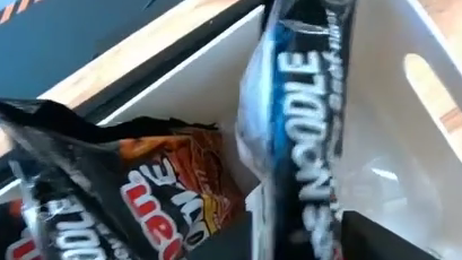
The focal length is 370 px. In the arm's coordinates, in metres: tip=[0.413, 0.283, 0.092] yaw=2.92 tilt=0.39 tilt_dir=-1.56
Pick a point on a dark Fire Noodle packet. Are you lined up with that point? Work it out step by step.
Dark Fire Noodle packet: pixel (294, 129)
Spot straight below the gripper: (302, 229)
Offset right in the image ≈ -0.001 m
Offset up in the image ≈ 0.027 m
Image right, in the arm's axes = (cos(yaw), sin(yaw)) = (cos(2.92), sin(2.92)) = (-0.976, 0.220)
Image up, in the arm's axes = (-sin(yaw), cos(yaw)) = (-0.220, -0.976)
Move = offset right × image right + offset up × image up = -0.001 × (-0.976, 0.220) + 0.027 × (-0.220, -0.976) = (-0.005, -0.027) m
New position = tip + move = (0.413, 0.283) + (-0.005, -0.027) = (0.408, 0.256) m
Distance to move = √((-0.005)² + (-0.027)²) = 0.027 m
Lined up (within 0.02 m)? 0.027 ≥ 0.02, so no
